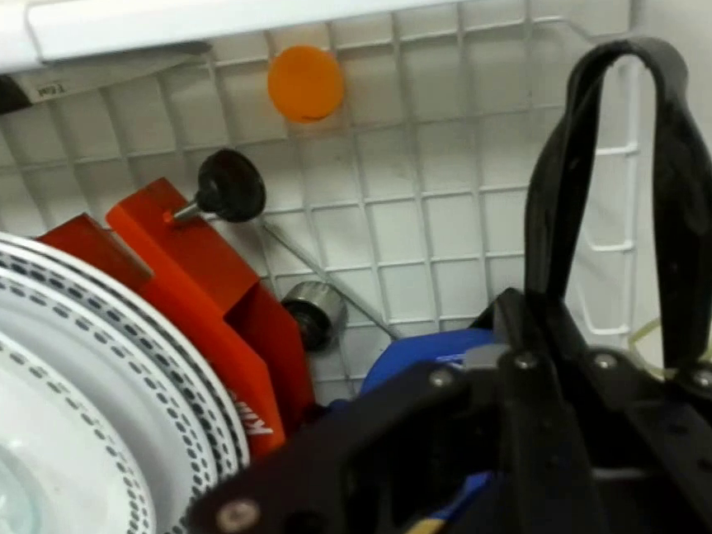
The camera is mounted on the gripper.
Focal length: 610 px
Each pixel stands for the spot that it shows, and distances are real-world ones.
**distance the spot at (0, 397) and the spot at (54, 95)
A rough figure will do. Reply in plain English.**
About 17 cm, straight-line.

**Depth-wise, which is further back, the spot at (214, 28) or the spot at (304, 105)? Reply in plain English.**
The spot at (304, 105), it's more distant.

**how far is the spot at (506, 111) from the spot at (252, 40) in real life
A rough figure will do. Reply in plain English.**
approx 15 cm

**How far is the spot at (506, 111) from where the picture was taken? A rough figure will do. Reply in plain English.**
It's 34 cm away.

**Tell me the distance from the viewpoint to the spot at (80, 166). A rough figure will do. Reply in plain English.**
I'd say 40 cm.

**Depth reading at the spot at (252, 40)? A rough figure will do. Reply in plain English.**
Around 35 cm.

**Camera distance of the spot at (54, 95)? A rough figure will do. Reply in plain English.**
It's roughly 36 cm from the lens.

